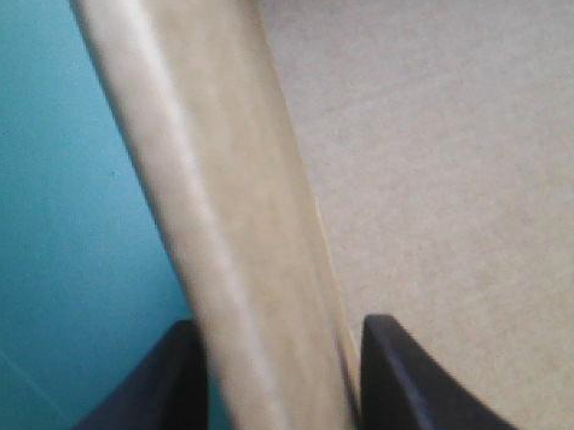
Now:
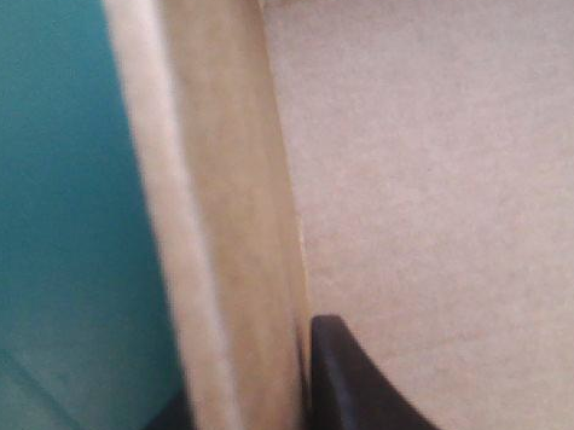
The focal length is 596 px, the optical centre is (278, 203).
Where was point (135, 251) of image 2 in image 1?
[50, 273]
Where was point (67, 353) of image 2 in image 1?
[11, 328]
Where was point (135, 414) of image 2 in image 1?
[48, 357]
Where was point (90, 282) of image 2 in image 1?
[25, 289]
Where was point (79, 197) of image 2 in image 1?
[21, 248]
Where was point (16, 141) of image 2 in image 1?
out of view
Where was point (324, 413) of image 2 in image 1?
on the gripper
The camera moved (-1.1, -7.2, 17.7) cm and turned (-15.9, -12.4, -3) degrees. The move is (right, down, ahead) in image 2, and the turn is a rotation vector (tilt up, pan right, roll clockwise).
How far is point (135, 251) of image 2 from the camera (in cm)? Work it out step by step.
In image 1: (50, 273)
Lens distortion: small
Without the rotation = (50, 273) rotated by (15.9, 12.4, 3) degrees = (189, 98)
Disparity in y = 98 - 251 = -153 px
Pixels from centre = 98 - 203 = -105 px
Depth = (focal length · move down - pixels from centre · move ahead) / disparity = (596 · (-7.2) - (-105) · 17.7) / (-153) = (-4291.2 - (-1858.5)) / (-153) = -2432.7 / (-153) = 15.9 cm
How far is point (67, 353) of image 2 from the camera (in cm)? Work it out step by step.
In image 1: (11, 328)
Lens distortion: small
Without the rotation = (11, 328) rotated by (15.9, 12.4, 3) degrees = (156, 148)
Disparity in y = 148 - 353 = -205 px
Pixels from centre = 148 - 203 = -55 px
Depth = (focal length · move down - pixels from centre · move ahead) / disparity = (596 · (-7.2) - (-55) · 17.7) / (-205) = (-4291.2 - (-973.5)) / (-205) = -3317.7 / (-205) = 16.2 cm
